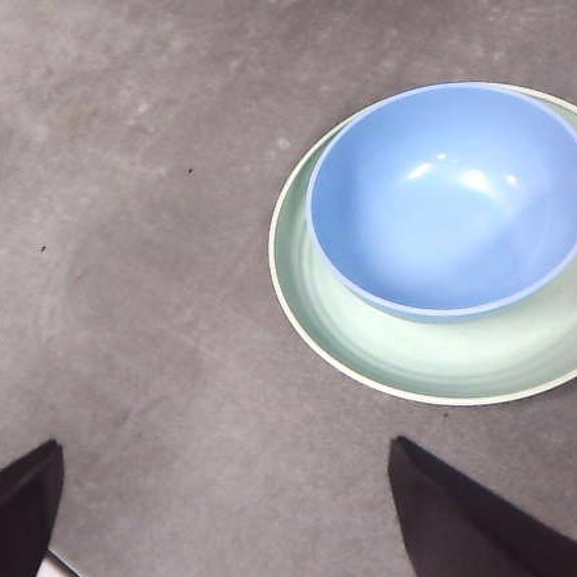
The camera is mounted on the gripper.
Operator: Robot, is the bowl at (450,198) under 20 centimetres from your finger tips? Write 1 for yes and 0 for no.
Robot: 0
